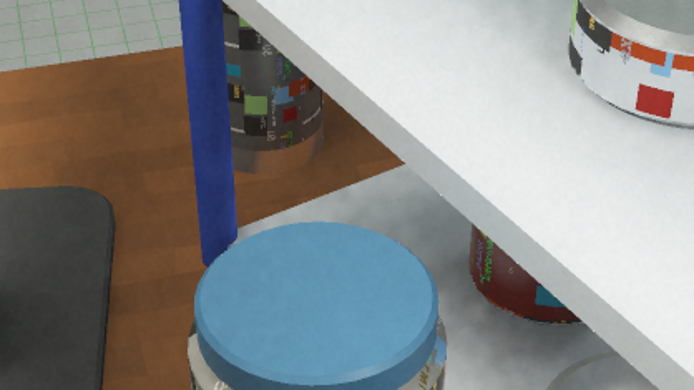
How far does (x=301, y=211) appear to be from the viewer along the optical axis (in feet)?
2.27

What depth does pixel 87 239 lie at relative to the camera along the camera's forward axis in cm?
68.0

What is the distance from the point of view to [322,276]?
1.489ft

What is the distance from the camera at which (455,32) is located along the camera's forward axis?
530 mm

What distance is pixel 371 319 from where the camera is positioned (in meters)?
0.44

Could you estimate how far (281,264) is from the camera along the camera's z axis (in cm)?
45.8

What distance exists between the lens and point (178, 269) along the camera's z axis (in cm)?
67.8

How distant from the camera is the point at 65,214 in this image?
69.6cm
